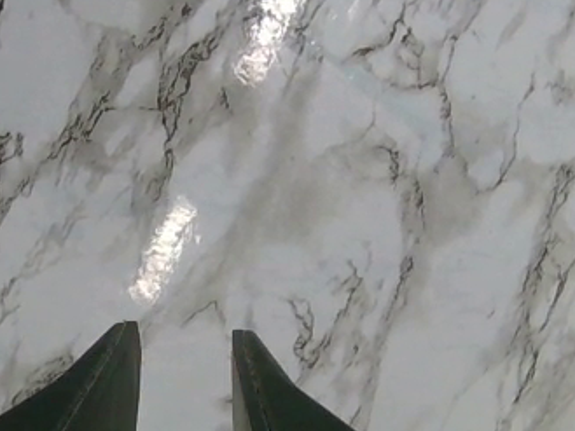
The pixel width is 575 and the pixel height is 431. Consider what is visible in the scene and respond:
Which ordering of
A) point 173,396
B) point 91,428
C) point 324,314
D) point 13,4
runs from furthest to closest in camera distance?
point 324,314 → point 173,396 → point 13,4 → point 91,428

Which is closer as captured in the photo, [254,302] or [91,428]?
[91,428]

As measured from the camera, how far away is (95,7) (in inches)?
9.62

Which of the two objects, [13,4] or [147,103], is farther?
[147,103]

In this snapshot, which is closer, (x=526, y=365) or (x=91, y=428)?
(x=91, y=428)

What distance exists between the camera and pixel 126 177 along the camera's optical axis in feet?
0.85

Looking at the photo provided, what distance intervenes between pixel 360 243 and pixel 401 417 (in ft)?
0.31

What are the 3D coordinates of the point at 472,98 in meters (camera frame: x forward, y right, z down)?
(0.321, 0.082, -0.052)

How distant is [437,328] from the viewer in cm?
33.9

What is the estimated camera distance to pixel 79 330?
263 mm

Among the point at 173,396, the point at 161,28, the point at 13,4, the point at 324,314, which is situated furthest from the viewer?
the point at 324,314

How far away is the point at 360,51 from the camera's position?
11.53 inches

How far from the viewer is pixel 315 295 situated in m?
0.31

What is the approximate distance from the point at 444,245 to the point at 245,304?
0.334ft

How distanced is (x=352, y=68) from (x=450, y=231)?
0.09 metres

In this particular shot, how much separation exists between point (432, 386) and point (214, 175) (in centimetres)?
15.9

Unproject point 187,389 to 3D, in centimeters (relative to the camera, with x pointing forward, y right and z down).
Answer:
(28.8, -4.3, 7.5)

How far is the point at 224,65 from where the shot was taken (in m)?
0.27

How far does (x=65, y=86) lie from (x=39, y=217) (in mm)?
49

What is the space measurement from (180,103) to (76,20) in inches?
1.93

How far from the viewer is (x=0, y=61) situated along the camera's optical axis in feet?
0.77

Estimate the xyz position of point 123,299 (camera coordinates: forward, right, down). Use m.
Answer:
(0.269, -0.066, 0.034)

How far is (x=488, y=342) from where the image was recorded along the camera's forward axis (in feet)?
1.16
